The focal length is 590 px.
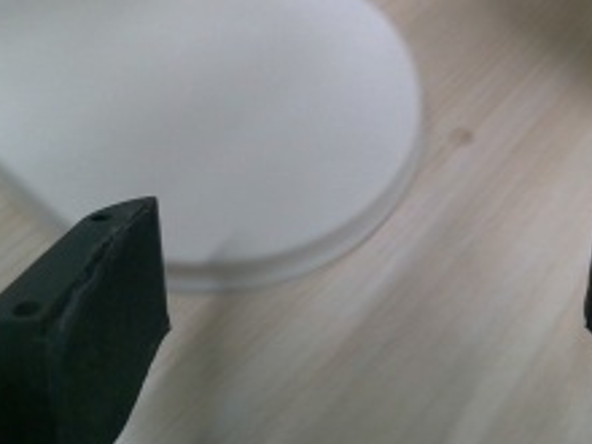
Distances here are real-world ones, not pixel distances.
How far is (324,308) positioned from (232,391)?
0.026m

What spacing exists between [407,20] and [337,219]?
0.080 m

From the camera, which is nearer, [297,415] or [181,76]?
[297,415]

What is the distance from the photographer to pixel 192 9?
6.61 inches

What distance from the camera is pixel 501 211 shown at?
0.472 ft

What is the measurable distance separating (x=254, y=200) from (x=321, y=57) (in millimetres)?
51

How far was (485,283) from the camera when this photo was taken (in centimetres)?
13.4

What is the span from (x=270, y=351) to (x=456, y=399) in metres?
0.039

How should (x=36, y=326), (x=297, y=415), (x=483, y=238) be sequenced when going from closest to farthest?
1. (x=36, y=326)
2. (x=297, y=415)
3. (x=483, y=238)

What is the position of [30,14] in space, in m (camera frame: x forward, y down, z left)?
(0.158, -0.056, 0.072)

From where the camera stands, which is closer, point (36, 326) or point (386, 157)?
point (36, 326)

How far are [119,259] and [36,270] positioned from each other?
1.0 cm

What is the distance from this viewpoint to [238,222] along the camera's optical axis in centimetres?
13.4

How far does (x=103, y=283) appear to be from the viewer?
0.075 meters

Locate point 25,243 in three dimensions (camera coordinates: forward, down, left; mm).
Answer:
(132, 5, 60)

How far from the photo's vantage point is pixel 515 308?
131mm

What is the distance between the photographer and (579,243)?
14.1 centimetres

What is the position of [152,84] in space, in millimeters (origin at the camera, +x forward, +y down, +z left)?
(152, -36, 37)

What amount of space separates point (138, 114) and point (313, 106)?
4.5 centimetres

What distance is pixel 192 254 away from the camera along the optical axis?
0.129 meters

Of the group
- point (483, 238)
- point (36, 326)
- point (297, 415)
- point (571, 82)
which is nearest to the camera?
point (36, 326)

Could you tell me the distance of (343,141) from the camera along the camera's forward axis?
14.7 centimetres

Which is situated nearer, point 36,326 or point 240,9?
point 36,326
